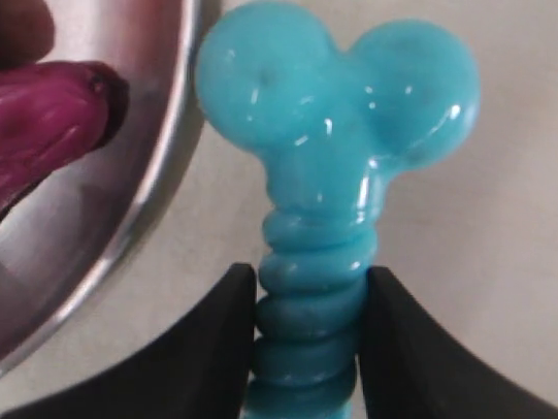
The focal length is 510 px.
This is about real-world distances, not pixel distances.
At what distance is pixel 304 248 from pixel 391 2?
0.223 ft

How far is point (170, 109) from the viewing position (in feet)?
0.38

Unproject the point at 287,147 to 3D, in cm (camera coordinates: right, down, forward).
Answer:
(0.2, -1.2, 9.9)

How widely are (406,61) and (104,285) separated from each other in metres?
0.10

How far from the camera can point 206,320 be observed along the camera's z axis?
0.09 meters

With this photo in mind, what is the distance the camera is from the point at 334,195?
9.9cm

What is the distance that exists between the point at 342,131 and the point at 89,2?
0.229 feet

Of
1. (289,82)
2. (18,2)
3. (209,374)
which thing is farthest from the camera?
(18,2)

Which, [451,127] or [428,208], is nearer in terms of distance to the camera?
[451,127]

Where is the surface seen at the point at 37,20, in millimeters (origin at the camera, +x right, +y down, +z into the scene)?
(-57, -45, 122)

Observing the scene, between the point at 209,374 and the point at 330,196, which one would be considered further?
the point at 330,196

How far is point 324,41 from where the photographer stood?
0.323ft

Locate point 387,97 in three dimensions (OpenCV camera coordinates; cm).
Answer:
(2.1, -2.2, 9.7)

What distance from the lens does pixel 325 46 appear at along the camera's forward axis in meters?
0.10

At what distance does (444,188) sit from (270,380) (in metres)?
0.07

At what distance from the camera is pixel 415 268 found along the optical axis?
0.14 metres

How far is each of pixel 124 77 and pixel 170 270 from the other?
0.05m

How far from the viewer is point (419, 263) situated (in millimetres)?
145

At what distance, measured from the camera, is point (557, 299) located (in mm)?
149

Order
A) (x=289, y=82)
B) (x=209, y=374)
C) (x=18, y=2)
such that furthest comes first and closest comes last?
1. (x=18, y=2)
2. (x=289, y=82)
3. (x=209, y=374)

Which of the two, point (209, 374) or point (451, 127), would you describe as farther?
point (451, 127)

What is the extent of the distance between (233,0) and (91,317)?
0.09m

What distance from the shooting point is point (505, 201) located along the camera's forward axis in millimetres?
140
